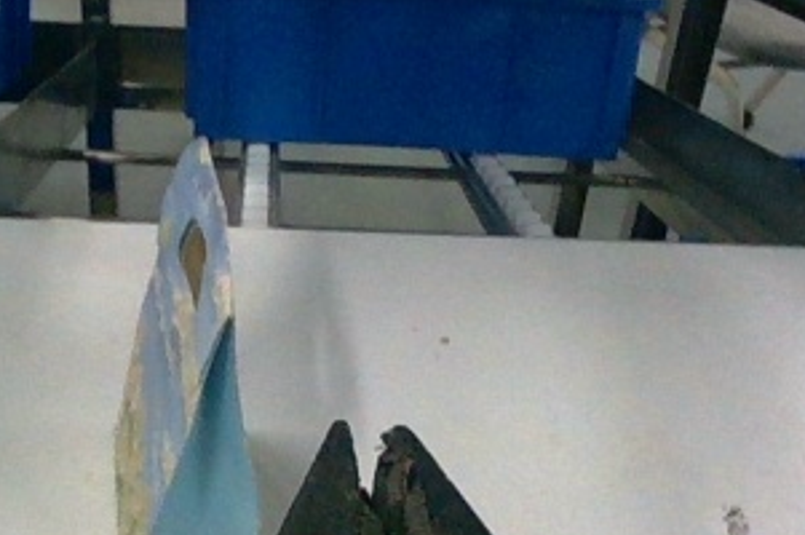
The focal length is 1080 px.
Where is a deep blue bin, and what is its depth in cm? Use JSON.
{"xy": [308, 49], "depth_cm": 104.7}
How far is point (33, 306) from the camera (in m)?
0.597
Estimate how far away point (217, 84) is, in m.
1.065
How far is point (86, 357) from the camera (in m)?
0.561
